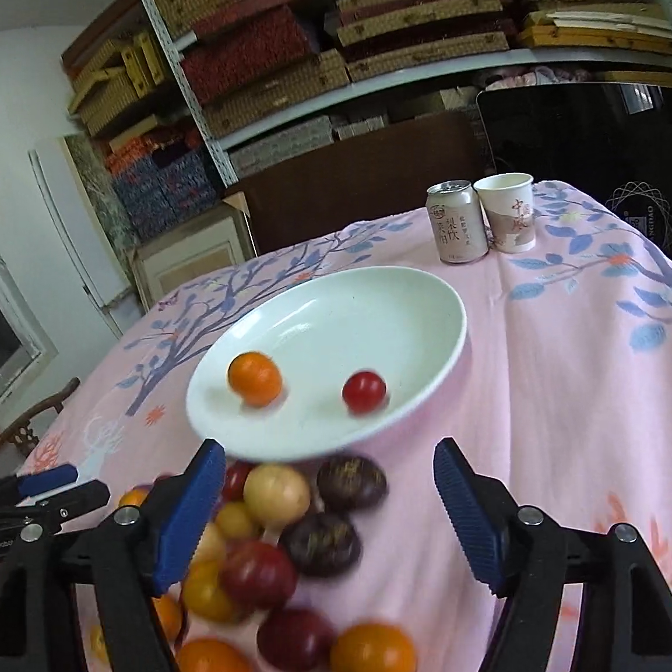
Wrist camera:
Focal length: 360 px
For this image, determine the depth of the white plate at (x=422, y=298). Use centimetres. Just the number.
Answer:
33.4
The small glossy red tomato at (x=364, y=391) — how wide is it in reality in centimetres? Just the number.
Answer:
3.2
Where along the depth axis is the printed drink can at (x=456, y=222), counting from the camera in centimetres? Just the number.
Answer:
37.0
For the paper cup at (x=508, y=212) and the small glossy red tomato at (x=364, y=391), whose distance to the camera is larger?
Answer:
paper cup
